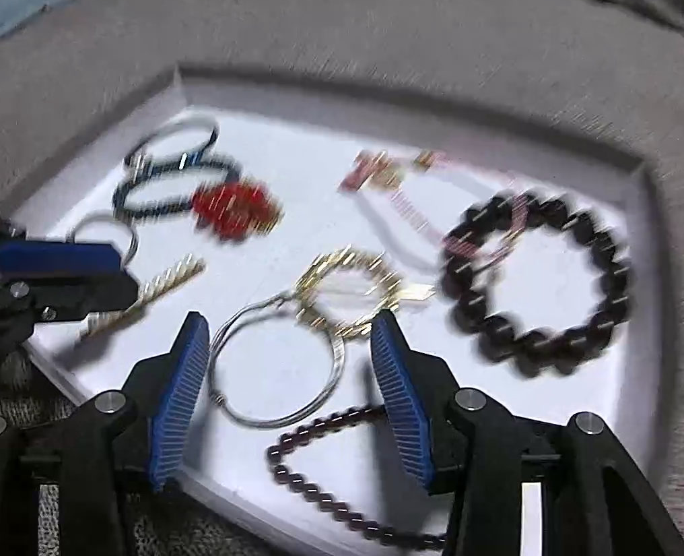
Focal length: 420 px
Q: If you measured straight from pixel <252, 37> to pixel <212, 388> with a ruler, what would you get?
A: 31.3 cm
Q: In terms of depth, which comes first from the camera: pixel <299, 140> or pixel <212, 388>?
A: pixel <212, 388>
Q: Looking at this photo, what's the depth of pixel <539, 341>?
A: 13.3 cm
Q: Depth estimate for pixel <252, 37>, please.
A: 32.0 cm
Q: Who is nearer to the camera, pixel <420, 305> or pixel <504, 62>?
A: pixel <420, 305>
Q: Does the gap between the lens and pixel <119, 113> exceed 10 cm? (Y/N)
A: Y
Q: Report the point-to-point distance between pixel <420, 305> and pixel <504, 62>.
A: 23.4 cm
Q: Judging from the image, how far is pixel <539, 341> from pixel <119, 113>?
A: 25.1 cm
